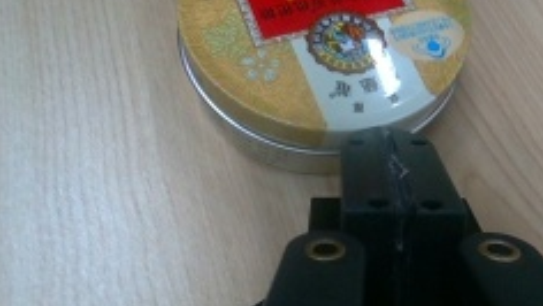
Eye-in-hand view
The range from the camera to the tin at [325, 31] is eleven centimetres.
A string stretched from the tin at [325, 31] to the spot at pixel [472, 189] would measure five centimetres.
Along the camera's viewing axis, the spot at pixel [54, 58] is fourteen centimetres out.
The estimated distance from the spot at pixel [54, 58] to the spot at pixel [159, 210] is five centimetres.
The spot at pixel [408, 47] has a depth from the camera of eleven centimetres.
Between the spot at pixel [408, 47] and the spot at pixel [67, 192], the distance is eight centimetres.
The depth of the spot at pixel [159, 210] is twelve centimetres.
